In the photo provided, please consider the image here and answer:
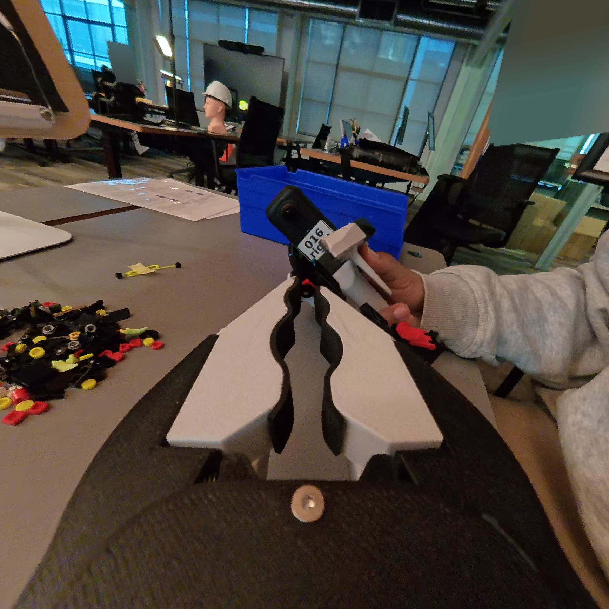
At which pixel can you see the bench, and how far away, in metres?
(202,302), 0.313 metres

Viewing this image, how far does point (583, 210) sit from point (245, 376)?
14.098 ft

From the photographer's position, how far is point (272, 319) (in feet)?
0.342

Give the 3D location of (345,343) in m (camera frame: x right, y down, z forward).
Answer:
(0.014, 0.013, 0.093)

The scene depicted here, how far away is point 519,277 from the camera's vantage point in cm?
31.2

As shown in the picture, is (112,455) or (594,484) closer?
(112,455)

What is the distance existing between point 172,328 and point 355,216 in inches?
12.16

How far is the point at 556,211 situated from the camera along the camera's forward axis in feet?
12.169

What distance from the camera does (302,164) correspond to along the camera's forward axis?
3.773 meters

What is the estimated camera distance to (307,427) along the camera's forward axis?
201 millimetres

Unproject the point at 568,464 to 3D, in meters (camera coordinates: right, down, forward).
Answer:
(0.196, 0.119, 0.202)

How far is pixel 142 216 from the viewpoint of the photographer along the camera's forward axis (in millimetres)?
502

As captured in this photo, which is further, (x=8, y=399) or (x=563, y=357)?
(x=563, y=357)

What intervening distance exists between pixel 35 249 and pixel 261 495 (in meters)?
0.431

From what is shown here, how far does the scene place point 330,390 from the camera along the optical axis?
0.077 metres

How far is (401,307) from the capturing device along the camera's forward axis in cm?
25.1

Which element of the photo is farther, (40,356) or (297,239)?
(297,239)

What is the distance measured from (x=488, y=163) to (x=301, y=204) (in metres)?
2.486
